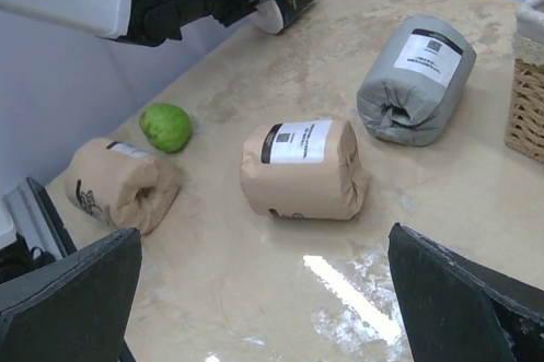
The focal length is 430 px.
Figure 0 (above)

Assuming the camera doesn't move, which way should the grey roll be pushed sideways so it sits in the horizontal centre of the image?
Left.

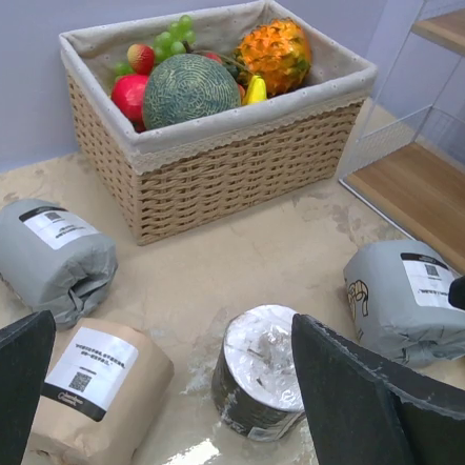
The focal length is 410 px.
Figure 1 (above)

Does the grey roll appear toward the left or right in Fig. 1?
Left.

